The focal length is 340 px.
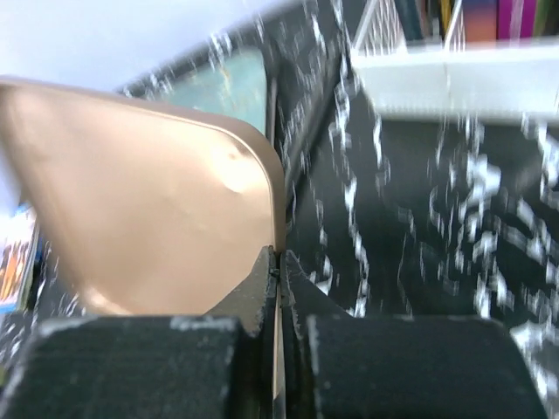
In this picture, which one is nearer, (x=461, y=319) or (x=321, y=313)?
(x=461, y=319)

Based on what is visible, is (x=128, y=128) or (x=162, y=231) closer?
(x=128, y=128)

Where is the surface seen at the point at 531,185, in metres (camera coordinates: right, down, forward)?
(0.215, -0.024, 0.292)

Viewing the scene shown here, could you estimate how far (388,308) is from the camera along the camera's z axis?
31.8cm

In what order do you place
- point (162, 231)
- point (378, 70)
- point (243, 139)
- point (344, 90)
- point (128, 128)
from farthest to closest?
1. point (344, 90)
2. point (378, 70)
3. point (162, 231)
4. point (128, 128)
5. point (243, 139)

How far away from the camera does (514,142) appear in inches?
12.23

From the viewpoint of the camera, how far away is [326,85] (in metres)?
0.453

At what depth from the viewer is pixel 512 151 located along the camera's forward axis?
0.310m

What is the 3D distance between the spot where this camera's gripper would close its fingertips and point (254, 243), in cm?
1.3

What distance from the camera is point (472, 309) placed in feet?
0.929

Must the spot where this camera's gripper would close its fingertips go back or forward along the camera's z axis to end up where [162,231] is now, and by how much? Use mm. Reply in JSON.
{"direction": "forward", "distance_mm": 37}

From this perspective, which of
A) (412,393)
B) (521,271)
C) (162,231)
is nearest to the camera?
(412,393)

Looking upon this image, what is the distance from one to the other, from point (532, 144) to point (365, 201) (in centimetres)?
15.7

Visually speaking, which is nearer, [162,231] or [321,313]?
[321,313]

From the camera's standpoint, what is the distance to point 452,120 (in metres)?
0.348

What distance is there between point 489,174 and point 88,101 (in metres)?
0.322

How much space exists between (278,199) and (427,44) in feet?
0.975

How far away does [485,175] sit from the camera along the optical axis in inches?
12.38

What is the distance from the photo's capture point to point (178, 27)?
0.557 metres

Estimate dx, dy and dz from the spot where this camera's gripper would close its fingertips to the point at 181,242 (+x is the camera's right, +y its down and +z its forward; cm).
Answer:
(-5.2, -0.4, 3.3)

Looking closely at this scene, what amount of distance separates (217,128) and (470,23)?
0.260m

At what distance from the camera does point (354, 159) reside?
393 millimetres

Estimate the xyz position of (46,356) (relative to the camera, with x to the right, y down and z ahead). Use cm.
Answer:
(-2.2, 1.4, 3.2)

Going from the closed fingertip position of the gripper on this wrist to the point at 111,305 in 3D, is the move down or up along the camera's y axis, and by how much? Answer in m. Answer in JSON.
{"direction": "down", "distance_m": 0.051}

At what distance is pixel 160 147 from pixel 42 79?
0.701 metres

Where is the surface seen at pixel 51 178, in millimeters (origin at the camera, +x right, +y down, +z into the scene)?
(-147, -22, 214)

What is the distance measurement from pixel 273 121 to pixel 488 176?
275mm
